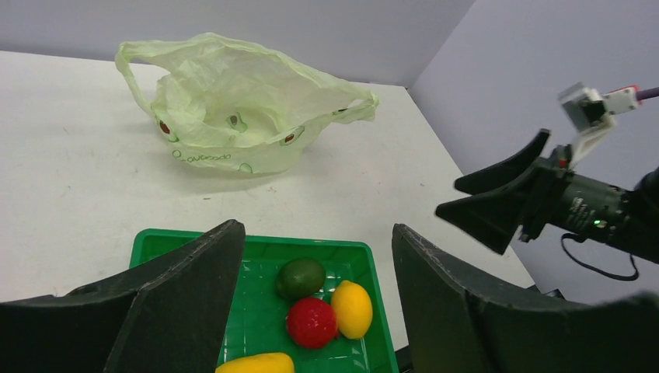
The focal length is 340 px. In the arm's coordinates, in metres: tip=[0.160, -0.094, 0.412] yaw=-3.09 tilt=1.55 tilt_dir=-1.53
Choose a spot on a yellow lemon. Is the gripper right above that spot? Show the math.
Yellow lemon: pixel (350, 301)
Spot straight below the gripper: below the image
Offset right in the image ~ 0.199 m
Offset up in the image ~ 0.110 m
Image right, in the arm's axes = (cos(yaw), sin(yaw)) = (cos(-3.09), sin(-3.09)) = (-0.999, -0.052)
Image up, in the arm's axes = (-sin(yaw), cos(yaw)) = (0.052, -0.999)
Move = offset right * image right + offset up * image up = 0.199 * (-0.999, -0.052) + 0.110 * (0.052, -0.999) = (-0.193, -0.120) m
Goal = tip + move = (0.160, -0.094) + (-0.193, -0.120) = (-0.033, -0.214) m
Length of the move = sqrt((-0.193)**2 + (-0.120)**2) = 0.227 m
Lined up (within 0.02 m)? 0.227 >= 0.02, so no
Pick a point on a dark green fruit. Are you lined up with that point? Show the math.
Dark green fruit: pixel (301, 276)
Spot straight below the gripper: below the image
Offset right in the image ~ 0.115 m
Offset up in the image ~ 0.135 m
Image right, in the arm's axes = (cos(yaw), sin(yaw)) = (cos(-3.09), sin(-3.09)) = (-0.999, -0.052)
Image up, in the arm's axes = (-sin(yaw), cos(yaw)) = (0.052, -0.999)
Move = offset right * image right + offset up * image up = 0.115 * (-0.999, -0.052) + 0.135 * (0.052, -0.999) = (-0.108, -0.141) m
Goal = tip + move = (0.160, -0.094) + (-0.108, -0.141) = (0.052, -0.235) m
Length of the move = sqrt((-0.108)**2 + (-0.141)**2) = 0.178 m
Lined up (within 0.02 m)? 0.178 >= 0.02, so no
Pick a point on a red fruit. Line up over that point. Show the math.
Red fruit: pixel (312, 328)
Spot straight below the gripper: below the image
Offset right in the image ~ 0.133 m
Offset up in the image ~ 0.058 m
Image right, in the arm's axes = (cos(yaw), sin(yaw)) = (cos(-3.09), sin(-3.09)) = (-0.999, -0.052)
Image up, in the arm's axes = (-sin(yaw), cos(yaw)) = (0.052, -0.999)
Move = offset right * image right + offset up * image up = 0.133 * (-0.999, -0.052) + 0.058 * (0.052, -0.999) = (-0.130, -0.065) m
Goal = tip + move = (0.160, -0.094) + (-0.130, -0.065) = (0.030, -0.159) m
Length of the move = sqrt((-0.130)**2 + (-0.065)**2) = 0.145 m
Lined up to begin with (within 0.02 m)? 0.145 >= 0.02, so no
